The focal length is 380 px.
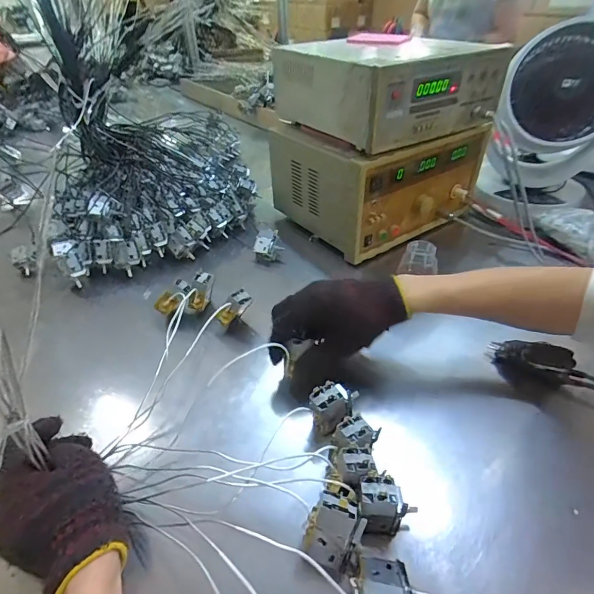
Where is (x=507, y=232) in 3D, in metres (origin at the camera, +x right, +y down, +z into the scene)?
(0.389, -0.119, 0.711)

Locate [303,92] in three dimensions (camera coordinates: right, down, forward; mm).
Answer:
(10, -329, 620)

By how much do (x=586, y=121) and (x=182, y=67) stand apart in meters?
1.672

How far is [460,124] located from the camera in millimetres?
615

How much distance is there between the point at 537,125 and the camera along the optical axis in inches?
27.47

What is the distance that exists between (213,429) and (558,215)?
67.0cm

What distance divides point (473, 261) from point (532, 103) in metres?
0.293

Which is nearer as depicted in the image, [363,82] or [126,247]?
[363,82]

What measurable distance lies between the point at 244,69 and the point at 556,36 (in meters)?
1.129

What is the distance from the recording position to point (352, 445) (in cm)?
33.9

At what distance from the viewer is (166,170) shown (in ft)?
2.560

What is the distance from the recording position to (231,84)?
1480 mm

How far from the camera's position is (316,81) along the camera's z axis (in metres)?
0.578

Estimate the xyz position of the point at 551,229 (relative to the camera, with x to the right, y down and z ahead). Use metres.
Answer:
(0.446, -0.119, 0.673)

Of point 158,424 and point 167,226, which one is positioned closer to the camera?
point 158,424

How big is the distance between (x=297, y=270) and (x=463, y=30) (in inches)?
70.44

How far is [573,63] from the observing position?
2.219ft

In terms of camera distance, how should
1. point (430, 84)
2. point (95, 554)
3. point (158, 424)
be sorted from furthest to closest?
point (430, 84) → point (158, 424) → point (95, 554)

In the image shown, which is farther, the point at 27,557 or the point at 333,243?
the point at 333,243

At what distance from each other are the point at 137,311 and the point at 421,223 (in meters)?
0.526

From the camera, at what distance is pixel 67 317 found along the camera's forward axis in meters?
0.585

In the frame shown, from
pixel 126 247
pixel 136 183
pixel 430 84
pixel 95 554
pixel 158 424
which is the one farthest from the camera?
pixel 136 183

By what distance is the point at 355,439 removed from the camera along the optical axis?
13.53 inches
